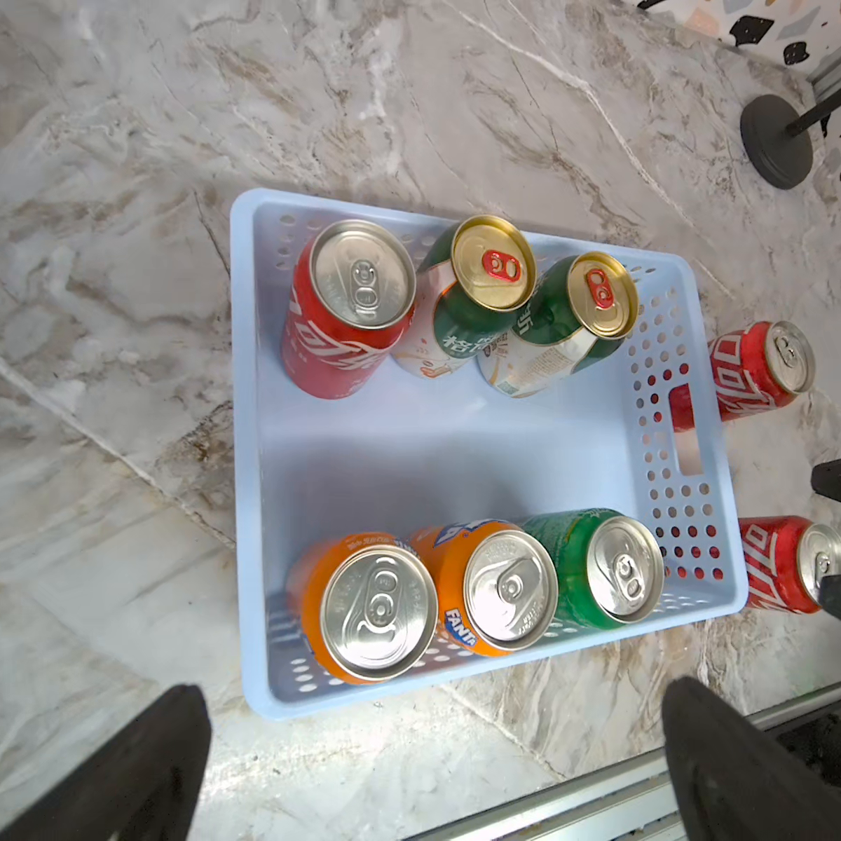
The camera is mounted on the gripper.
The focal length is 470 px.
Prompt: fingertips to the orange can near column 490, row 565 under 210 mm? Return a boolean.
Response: true

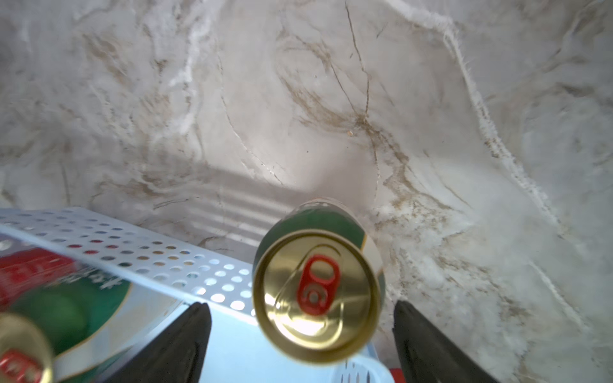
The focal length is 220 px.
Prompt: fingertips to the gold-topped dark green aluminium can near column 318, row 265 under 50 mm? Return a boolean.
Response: true

